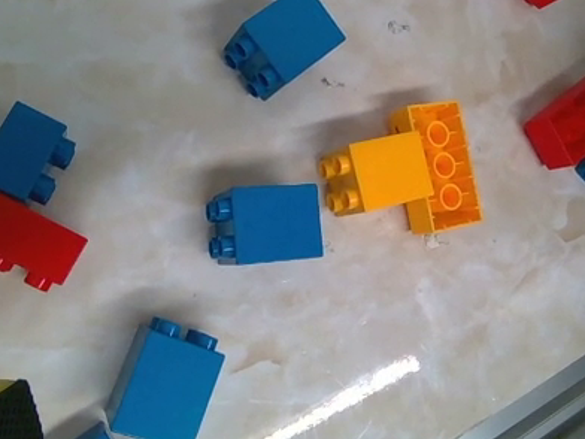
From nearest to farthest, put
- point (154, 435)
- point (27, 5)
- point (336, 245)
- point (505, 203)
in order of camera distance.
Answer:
point (154, 435)
point (27, 5)
point (336, 245)
point (505, 203)

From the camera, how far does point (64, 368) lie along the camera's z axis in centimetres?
24.2

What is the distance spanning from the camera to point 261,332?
0.272 metres

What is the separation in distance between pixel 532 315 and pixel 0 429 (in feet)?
0.991

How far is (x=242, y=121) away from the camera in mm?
276

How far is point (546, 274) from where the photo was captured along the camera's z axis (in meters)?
0.336

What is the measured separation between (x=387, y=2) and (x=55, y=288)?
0.217 meters

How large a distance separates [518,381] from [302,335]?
13.4 cm

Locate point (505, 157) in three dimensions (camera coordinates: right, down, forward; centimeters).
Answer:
(12.2, -3.5, 33.1)

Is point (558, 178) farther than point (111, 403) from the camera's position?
Yes

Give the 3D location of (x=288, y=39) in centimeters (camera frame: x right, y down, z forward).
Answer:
(-0.1, -7.8, 25.3)

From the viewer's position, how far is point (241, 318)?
269 mm

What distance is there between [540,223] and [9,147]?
27.7cm

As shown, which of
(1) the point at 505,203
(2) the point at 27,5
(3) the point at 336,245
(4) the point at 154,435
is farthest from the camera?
(1) the point at 505,203

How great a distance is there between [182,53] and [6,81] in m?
0.075

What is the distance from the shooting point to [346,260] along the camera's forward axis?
0.290 metres

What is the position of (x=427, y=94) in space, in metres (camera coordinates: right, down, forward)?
(0.074, -0.068, 0.315)

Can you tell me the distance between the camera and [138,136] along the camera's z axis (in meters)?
0.259

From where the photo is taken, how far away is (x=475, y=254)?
0.318 metres

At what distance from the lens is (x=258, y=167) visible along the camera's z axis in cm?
27.7

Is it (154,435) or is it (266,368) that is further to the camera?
(266,368)

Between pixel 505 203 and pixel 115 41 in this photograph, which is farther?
pixel 505 203

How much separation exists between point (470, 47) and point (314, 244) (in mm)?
162
